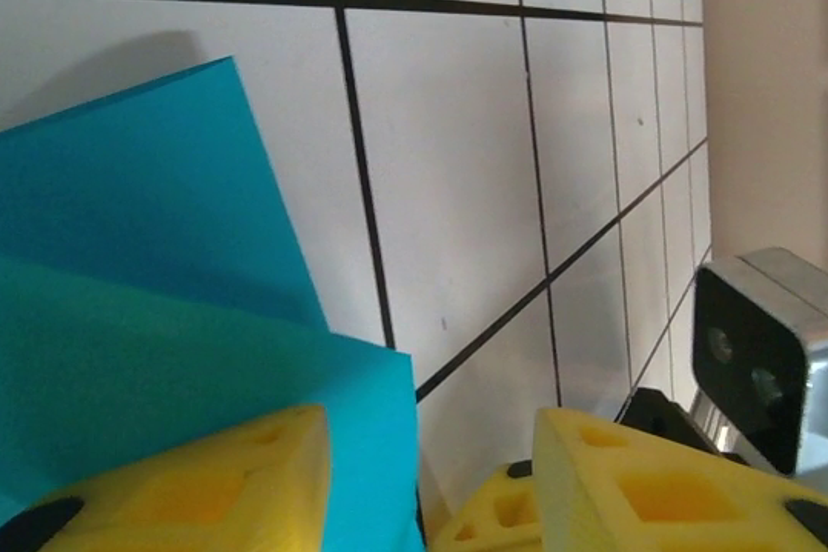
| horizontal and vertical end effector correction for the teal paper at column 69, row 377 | 4.4 cm left; 2.2 cm up. |
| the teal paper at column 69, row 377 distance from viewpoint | 7.3 cm. |
